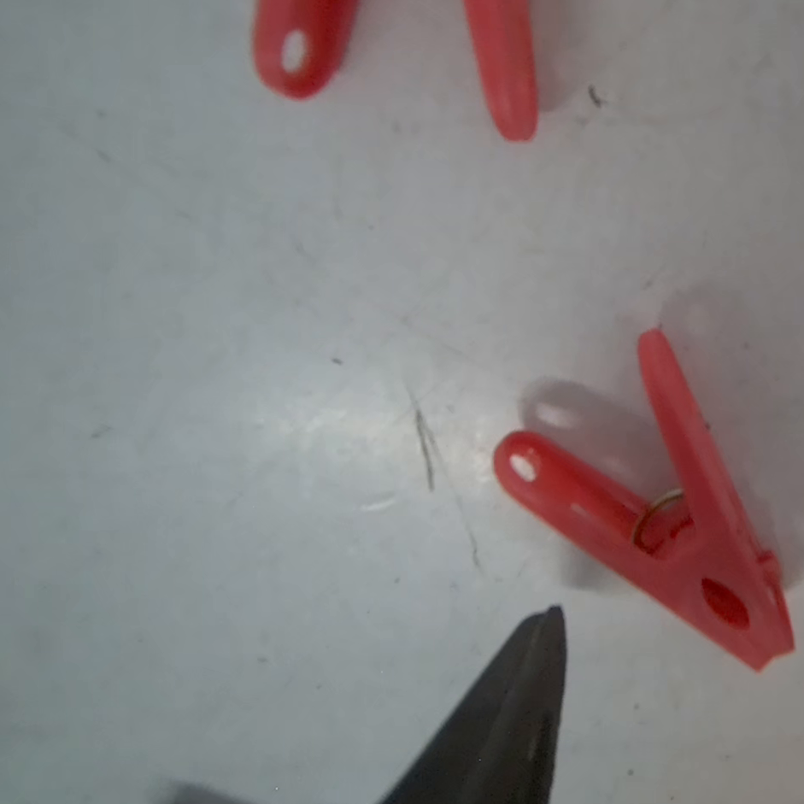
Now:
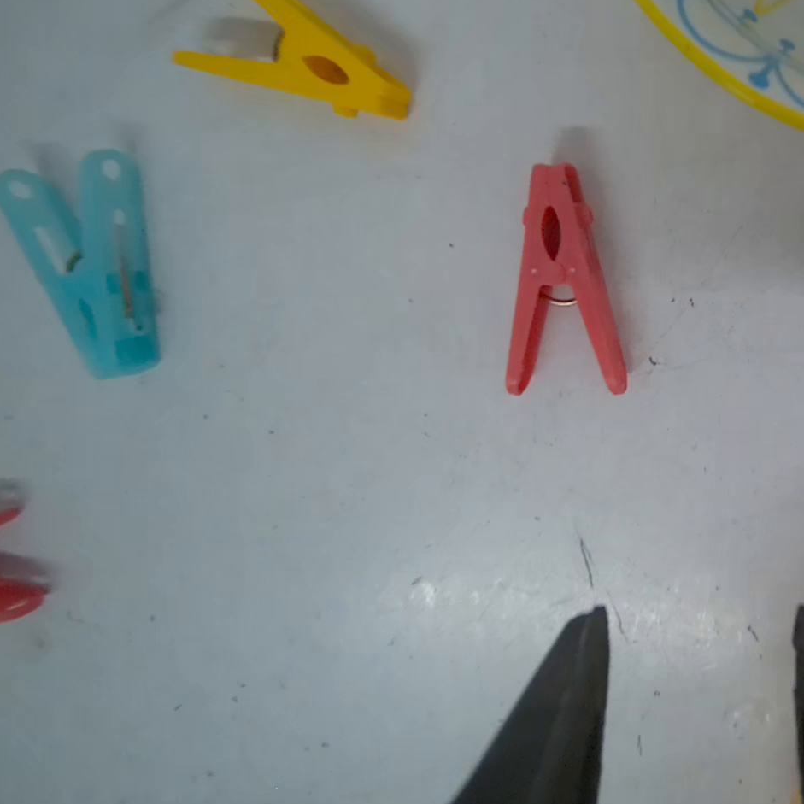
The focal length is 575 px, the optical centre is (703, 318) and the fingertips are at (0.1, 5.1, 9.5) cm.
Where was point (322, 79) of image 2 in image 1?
out of view
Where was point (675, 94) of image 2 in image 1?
out of view
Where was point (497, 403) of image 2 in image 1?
[260, 116]
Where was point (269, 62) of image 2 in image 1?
out of view
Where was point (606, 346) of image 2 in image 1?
[503, 26]
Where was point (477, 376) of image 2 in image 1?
[215, 46]
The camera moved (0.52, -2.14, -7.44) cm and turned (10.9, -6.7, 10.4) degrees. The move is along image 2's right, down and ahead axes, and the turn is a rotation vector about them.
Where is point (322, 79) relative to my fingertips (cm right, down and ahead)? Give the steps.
Match in image 1: out of view, so can't triangulate
Depth by eye ~ 14.1 cm
Right of the camera ~ -9.4 cm
Down from the camera ~ -5.5 cm
From the fingertips = (right, down, depth) - fingertips = (-9.4, -5.5, 14.1) - (0.1, 5.1, 9.5) = (-9.5, -10.6, 4.6) cm
Between the fingers? no
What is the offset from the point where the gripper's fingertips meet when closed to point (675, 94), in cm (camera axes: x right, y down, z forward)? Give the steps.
Match in image 1: out of view, so can't triangulate
Depth by eye ~ 14.6 cm
Right of the camera ~ -0.7 cm
Down from the camera ~ -5.3 cm
From the fingertips = (right, down, depth) - fingertips = (-0.7, -5.3, 14.6) - (0.1, 5.1, 9.5) = (-0.8, -10.4, 5.1) cm
Between the fingers? no
